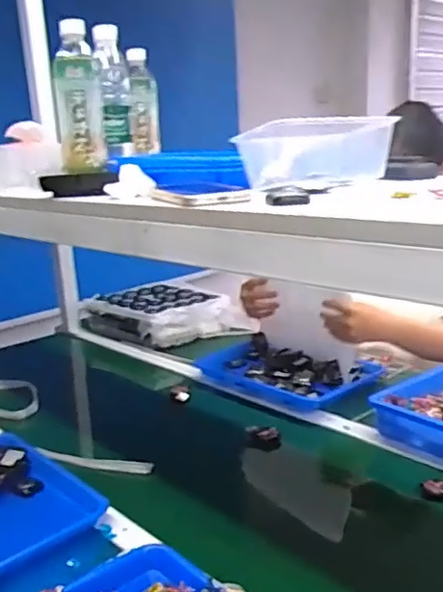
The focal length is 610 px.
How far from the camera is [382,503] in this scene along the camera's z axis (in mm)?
1523

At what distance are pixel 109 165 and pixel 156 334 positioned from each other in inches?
23.93

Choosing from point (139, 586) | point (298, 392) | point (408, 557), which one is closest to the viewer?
point (139, 586)

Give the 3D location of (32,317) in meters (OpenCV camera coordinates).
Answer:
(-0.673, 0.079, 2.145)

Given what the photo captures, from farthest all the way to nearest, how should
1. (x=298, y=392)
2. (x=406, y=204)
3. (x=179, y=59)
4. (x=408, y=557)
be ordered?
(x=179, y=59), (x=408, y=557), (x=298, y=392), (x=406, y=204)

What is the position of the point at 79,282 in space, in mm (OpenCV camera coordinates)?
(-370, -32, 1578)

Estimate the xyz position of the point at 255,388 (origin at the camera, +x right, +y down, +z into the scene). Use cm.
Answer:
(6.4, 17.6, 115.6)

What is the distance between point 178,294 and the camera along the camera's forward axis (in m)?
1.57

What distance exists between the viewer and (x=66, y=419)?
1.64 metres

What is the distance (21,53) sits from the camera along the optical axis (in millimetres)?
1434

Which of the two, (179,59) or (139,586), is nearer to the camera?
(139,586)

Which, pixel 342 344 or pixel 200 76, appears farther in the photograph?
pixel 200 76

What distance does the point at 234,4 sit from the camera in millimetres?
2392

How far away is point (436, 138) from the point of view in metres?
1.25

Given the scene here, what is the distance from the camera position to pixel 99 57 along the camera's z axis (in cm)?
86.2

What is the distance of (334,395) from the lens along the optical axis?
1.09 m

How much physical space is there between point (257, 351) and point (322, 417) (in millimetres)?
289

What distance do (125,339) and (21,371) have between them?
30.5cm

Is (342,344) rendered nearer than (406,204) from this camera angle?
No

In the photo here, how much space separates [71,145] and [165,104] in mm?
1311

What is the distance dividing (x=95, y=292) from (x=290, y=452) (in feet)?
2.30

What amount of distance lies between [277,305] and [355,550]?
2.457ft

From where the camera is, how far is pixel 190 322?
4.771 feet
